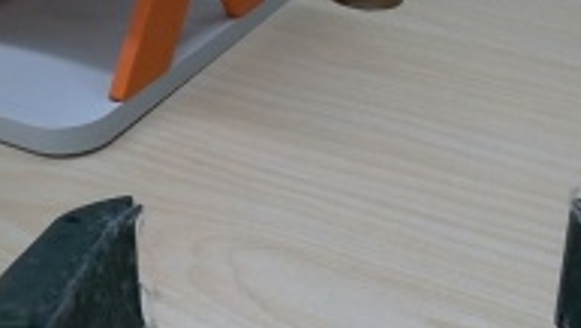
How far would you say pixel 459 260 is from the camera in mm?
226

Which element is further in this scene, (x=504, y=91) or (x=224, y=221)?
(x=504, y=91)

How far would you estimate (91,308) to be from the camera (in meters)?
0.08

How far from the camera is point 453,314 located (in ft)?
0.67

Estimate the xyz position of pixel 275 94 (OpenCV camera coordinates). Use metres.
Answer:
(-0.007, -0.033, 0.315)

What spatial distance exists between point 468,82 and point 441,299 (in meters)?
0.16

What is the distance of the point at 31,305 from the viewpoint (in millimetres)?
66

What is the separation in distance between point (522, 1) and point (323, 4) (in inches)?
5.38

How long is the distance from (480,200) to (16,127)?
185mm

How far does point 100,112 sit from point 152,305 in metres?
0.10

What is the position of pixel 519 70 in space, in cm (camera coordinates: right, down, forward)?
(12.3, -5.0, 35.4)

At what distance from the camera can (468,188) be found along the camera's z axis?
262 millimetres

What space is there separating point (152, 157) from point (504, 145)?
0.500 ft

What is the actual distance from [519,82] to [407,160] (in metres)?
0.11

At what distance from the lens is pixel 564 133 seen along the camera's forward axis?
0.988ft

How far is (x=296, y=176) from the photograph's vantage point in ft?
0.86

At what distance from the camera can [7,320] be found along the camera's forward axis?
0.06 meters

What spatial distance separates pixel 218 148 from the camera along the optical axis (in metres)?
0.28

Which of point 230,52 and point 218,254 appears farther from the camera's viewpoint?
point 230,52

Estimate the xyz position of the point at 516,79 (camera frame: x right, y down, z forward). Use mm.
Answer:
(118, -44, 345)

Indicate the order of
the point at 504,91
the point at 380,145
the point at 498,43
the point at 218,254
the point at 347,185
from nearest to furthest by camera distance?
the point at 218,254, the point at 347,185, the point at 380,145, the point at 504,91, the point at 498,43

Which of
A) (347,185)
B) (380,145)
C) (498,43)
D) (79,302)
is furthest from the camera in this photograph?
(498,43)

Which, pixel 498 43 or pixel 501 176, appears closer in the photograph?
pixel 501 176
